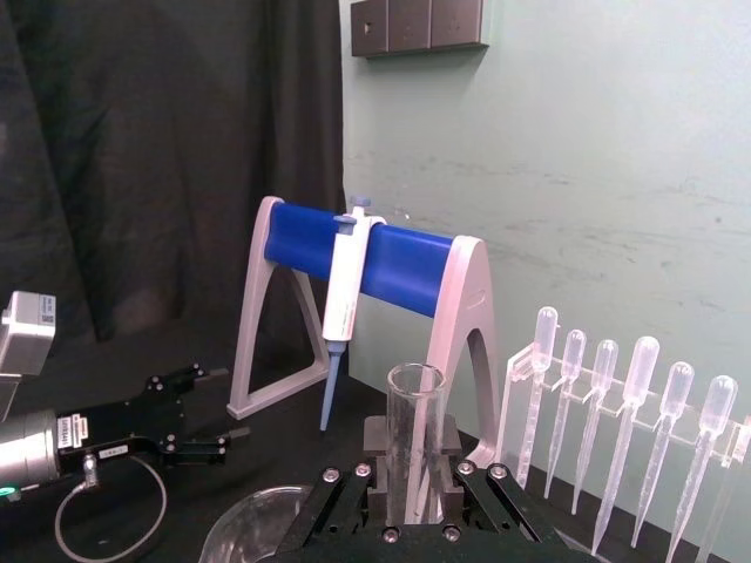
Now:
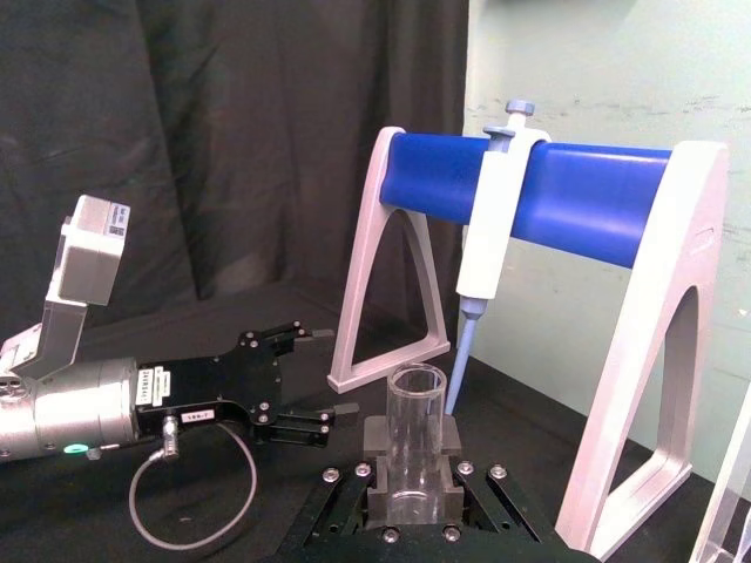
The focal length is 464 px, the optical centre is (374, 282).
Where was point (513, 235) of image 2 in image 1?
[362, 292]
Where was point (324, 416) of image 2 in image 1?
[221, 441]
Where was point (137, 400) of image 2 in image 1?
[59, 444]
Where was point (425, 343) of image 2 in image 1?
[313, 368]
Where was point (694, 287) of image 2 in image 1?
[476, 329]
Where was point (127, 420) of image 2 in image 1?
[51, 462]
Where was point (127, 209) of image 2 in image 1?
[52, 298]
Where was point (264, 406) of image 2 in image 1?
[171, 437]
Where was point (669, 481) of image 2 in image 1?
[488, 463]
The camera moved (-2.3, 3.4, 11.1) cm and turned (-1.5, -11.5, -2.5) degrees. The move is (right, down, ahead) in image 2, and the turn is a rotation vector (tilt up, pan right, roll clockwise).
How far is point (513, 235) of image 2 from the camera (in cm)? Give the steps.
In image 1: (362, 292)
Lens distortion: small
Corrected for the turn = (362, 292) rotated by (1.5, 11.5, 2.5) degrees = (456, 281)
Disparity in x = 456 - 513 = -57 px
Pixels from centre = 456 - 374 = 82 px
Depth = (focal length * move right - pixels from centre * move ahead) / disparity = (464 * (-2.3) - 82 * 11.1) / (-57) = (-1067.2 - 910.2) / (-57) = -1977.4 / (-57) = 34.7 cm
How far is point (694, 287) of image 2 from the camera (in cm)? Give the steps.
In image 1: (476, 329)
Lens distortion: small
Corrected for the turn = (476, 329) rotated by (1.5, 11.5, 2.5) degrees = (577, 326)
Disparity in x = 577 - 694 = -117 px
Pixels from centre = 577 - 374 = 203 px
Depth = (focal length * move right - pixels from centre * move ahead) / disparity = (464 * (-2.3) - 203 * 11.1) / (-117) = (-1067.2 - 2253.3) / (-117) = -3320.5 / (-117) = 28.4 cm
